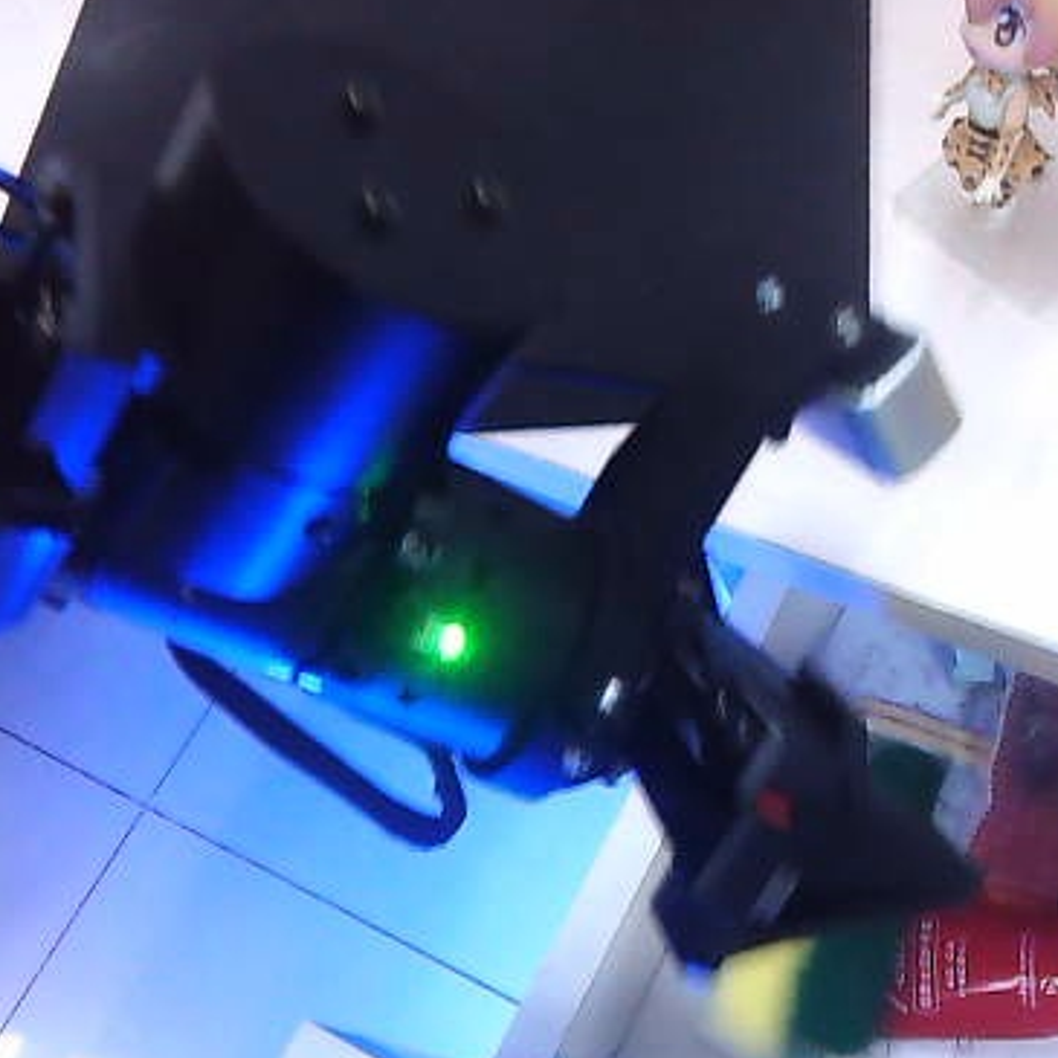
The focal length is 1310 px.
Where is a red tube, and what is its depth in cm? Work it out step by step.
Pixel: (986, 972)
Edges: (1023, 920), (1023, 1036)
Size in pixels = 1036 - 920 = 116 px
Real size: about 3.7 cm
Distance from the camera = focal length * real size / size in pixels = 1310 * 3.7 / 116 = 41.8 cm
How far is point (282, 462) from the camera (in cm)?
20.9
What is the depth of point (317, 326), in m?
0.19
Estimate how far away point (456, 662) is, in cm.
25.2
